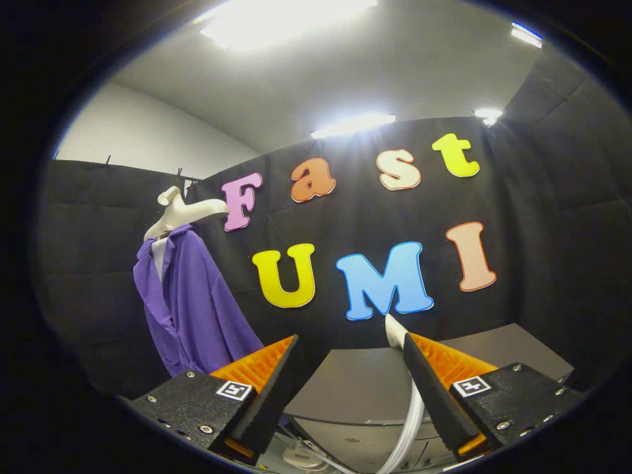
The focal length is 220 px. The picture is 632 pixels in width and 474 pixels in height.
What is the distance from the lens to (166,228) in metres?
0.464

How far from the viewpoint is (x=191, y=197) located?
1248 mm

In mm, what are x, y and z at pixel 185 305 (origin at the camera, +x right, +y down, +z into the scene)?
(-270, 150, 359)

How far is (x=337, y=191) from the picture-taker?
916 mm

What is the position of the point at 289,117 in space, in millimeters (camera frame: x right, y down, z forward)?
(-410, -1757, 2374)

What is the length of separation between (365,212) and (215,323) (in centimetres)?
70.3

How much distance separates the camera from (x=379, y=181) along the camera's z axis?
85.3 centimetres

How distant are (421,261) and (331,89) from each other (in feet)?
7.639

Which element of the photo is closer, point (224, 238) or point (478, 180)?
point (478, 180)

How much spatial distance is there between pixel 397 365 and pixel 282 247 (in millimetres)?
726

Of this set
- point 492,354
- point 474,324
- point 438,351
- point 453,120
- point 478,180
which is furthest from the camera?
point 453,120

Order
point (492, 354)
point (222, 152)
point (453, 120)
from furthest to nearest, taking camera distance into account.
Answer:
point (222, 152) > point (453, 120) > point (492, 354)

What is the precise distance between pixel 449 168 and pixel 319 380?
94.6 cm

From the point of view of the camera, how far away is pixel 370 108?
2211 mm

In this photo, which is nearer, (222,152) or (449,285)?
(449,285)

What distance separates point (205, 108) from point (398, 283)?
9.260 ft

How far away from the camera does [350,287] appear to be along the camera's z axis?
2.640 feet

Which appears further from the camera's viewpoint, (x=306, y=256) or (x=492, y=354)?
(x=306, y=256)

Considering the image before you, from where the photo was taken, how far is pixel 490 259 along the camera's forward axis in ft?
1.914

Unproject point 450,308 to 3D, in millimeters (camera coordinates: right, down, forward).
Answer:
(475, 296, 624)

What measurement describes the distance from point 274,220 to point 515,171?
41.62 inches

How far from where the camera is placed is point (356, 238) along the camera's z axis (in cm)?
84.2

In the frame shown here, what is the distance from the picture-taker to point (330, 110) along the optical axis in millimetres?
2285
